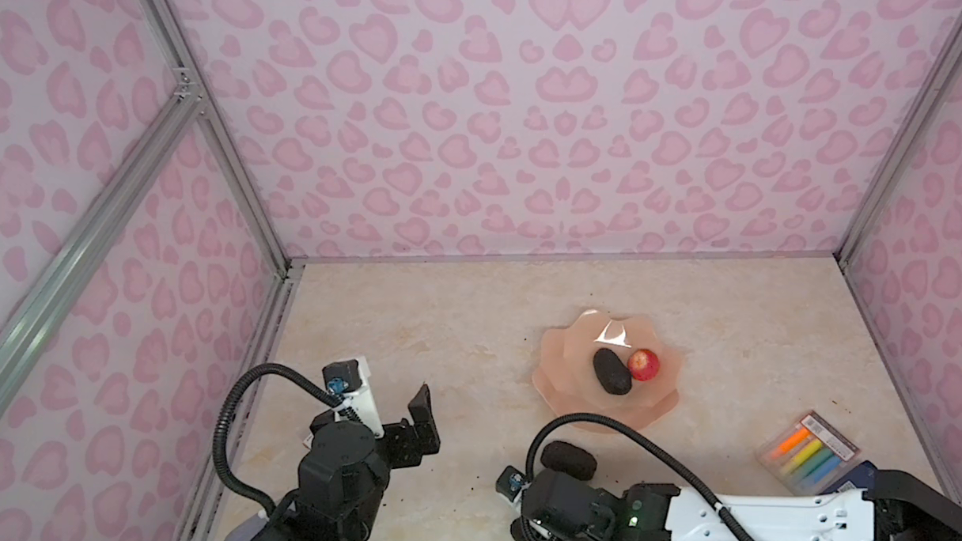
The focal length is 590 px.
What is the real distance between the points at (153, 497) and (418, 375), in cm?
43.5
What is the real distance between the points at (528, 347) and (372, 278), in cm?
37.8
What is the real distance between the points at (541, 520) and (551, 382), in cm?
39.8
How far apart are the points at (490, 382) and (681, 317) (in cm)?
38.9
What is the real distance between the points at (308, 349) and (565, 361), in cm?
47.6
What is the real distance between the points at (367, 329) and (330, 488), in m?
0.64
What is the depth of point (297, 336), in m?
1.12
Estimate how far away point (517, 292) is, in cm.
118.6
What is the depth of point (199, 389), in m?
1.00
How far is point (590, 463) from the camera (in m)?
0.92
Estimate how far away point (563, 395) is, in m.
1.01
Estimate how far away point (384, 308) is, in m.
1.16
